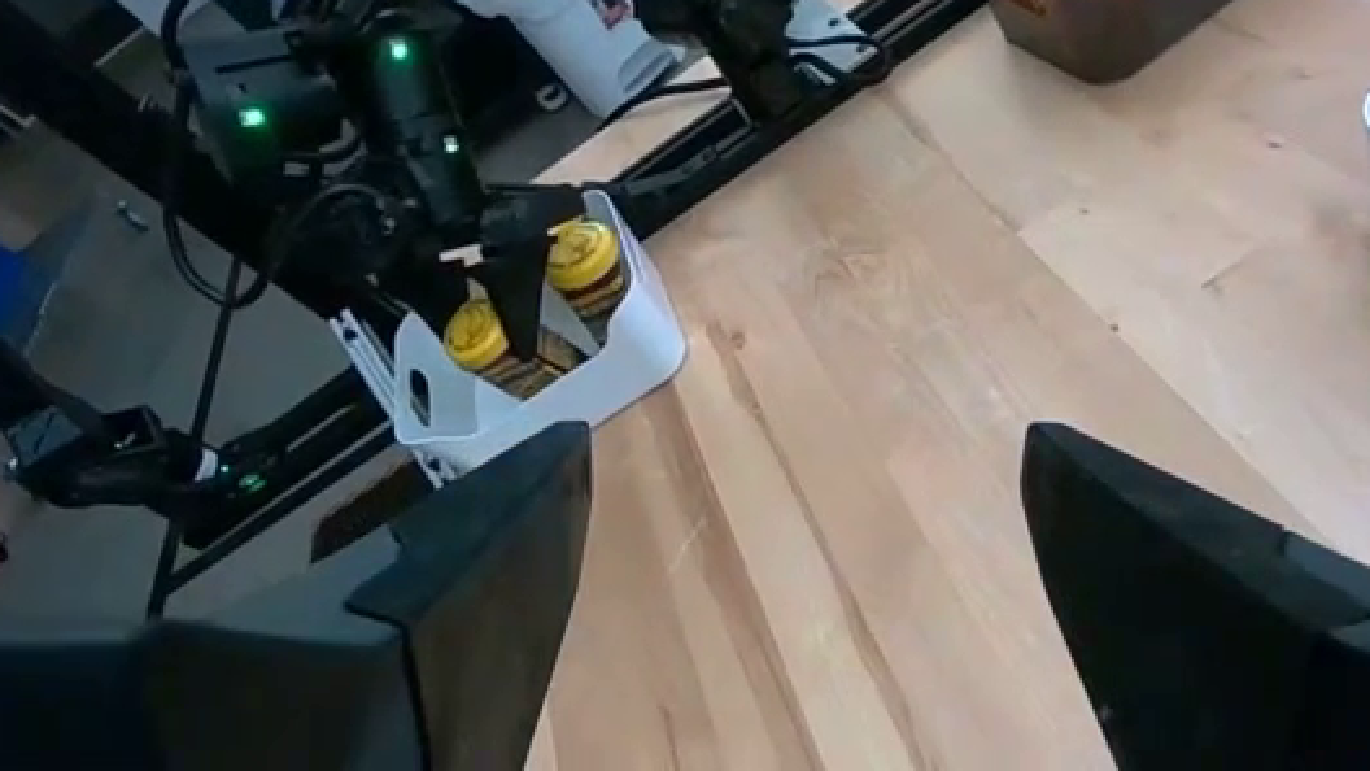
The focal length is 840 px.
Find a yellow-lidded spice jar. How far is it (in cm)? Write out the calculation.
Location: (478, 346)
Edges: (449, 321), (558, 376)
Size in pixels = sqrt((558 - 449)**2 + (376 - 321)**2) = 122 px
Actual size ~ 7.7 cm
Depth = focal length * actual size / size in pixels = 840 * 7.7 / 122 = 53.0 cm
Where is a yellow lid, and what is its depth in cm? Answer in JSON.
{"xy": [587, 247], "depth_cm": 53.3}
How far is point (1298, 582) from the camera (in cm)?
6.6
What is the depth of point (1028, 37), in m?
0.577
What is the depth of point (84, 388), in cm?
323.6
